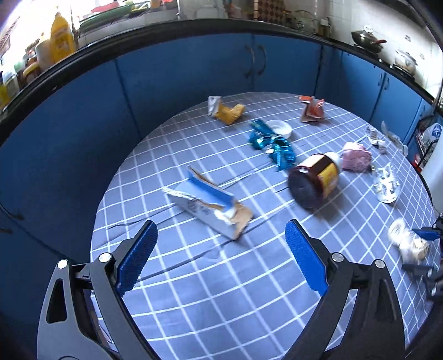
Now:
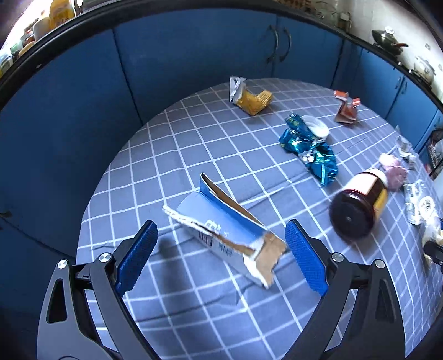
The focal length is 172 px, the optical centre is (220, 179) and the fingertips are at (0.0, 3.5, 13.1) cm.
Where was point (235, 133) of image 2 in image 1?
[215, 139]
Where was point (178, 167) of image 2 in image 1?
[173, 166]
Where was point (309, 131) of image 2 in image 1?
[270, 130]
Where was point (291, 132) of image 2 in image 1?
[257, 133]
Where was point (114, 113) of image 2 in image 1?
[119, 129]
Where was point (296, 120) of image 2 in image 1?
[258, 123]
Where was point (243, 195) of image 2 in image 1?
[220, 180]
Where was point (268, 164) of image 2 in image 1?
[239, 159]
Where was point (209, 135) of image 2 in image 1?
[195, 141]
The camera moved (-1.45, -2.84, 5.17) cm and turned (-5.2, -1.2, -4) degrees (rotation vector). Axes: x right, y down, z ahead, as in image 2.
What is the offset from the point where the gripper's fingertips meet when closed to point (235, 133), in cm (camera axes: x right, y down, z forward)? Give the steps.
Same point in image 1: (215, 139)
Lens distortion: too large to triangulate
Depth by eye ≈ 18.2 cm
Right of the camera = (x − centre x) × depth / focal length = (235 − 220) × 18.2 / 172 = 1.6 cm
Down from the camera = (y − centre y) × depth / focal length = (133 − 179) × 18.2 / 172 = -4.9 cm
From the fingertips = (right, down, depth) − fingertips = (1.6, -4.9, 18.2) − (0.0, 3.5, 13.1) = (1.6, -8.4, 5.1) cm
Would the fingertips close on that exact spot? no
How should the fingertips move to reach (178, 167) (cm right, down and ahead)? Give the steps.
Same point in image 1: (173, 166)
Lens distortion: small
Without the rotation = (173, 166) rotated by (5.2, 1.2, 4) degrees = (178, 147)
Shift in y = 147 − 167 = -20 px
Pixels from centre = 147 − 179 = -32 px
Depth = (focal length × move down − pixels from centre × move ahead) / shift = (172 × (-2.84) − (-32) × 5.17) / (-20) = (-488.48 − (-165.44)) / (-20) = -323.04 / (-20) = 16.2 cm
Right of the camera = (x − centre x) × depth / focal length = (178 − 220) × 16.2 / 172 = -4.0 cm
Down from the camera = (y − centre y) × depth / focal length = (167 − 179) × 16.2 / 172 = -1.1 cm
From the fingertips = (right, down, depth) − fingertips = (-4.0, -1.1, 16.2) − (0.0, 3.5, 13.1) = (-4.0, -4.6, 3.1) cm
Would the fingertips close on that exact spot? no
